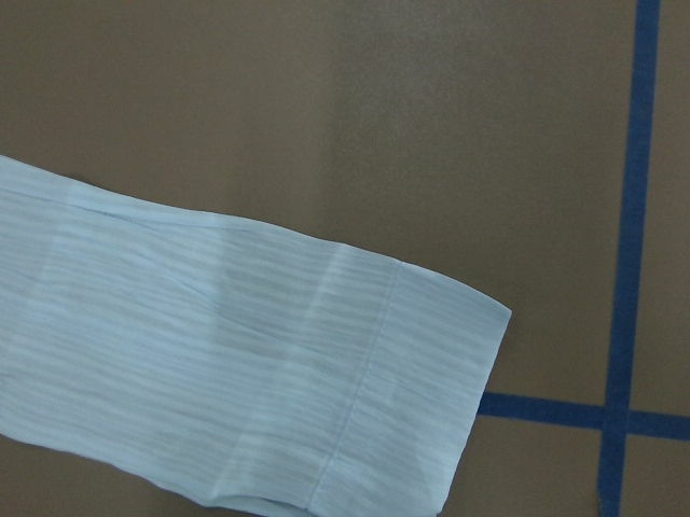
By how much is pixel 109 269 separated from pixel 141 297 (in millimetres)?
20

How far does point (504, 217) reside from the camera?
215 mm

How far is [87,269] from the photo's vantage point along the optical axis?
22.5 centimetres

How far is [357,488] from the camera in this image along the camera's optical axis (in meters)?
0.207

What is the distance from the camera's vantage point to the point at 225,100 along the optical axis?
0.228 metres

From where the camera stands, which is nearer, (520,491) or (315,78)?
(520,491)

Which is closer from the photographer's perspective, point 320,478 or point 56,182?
point 320,478

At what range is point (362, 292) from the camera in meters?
0.216

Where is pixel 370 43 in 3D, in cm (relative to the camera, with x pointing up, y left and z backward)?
(9.7, -1.1, -22.5)

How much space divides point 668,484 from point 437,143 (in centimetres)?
17.1

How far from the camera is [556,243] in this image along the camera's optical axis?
0.697ft

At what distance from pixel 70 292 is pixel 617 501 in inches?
9.86

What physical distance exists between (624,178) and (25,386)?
10.95 inches

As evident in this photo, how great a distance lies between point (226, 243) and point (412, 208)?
8.3 centimetres

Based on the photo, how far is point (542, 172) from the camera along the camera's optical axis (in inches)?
8.48

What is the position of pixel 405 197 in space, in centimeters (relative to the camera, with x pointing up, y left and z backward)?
(2.6, -2.6, -21.8)

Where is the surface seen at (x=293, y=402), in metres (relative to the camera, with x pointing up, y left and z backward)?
(-0.062, 0.022, -0.213)

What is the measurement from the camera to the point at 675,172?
211 millimetres

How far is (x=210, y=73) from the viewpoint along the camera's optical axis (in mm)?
229

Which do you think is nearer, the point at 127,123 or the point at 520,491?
the point at 520,491

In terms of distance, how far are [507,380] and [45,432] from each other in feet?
0.663
